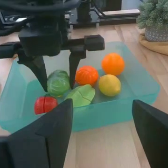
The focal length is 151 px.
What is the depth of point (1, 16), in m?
0.626
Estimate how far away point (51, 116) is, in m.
0.076
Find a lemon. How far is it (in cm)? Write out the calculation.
Position in the image: (109, 85)
Edges: (99, 84), (121, 86)
Size in pixels = sqrt((121 - 99)^2 + (86 - 84)^2) = 22 px
Physical size: about 4.4 cm
Distance from the camera = focal length * physical size / size in pixels = 151 * 4.4 / 22 = 30.2 cm
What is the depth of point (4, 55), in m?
0.247
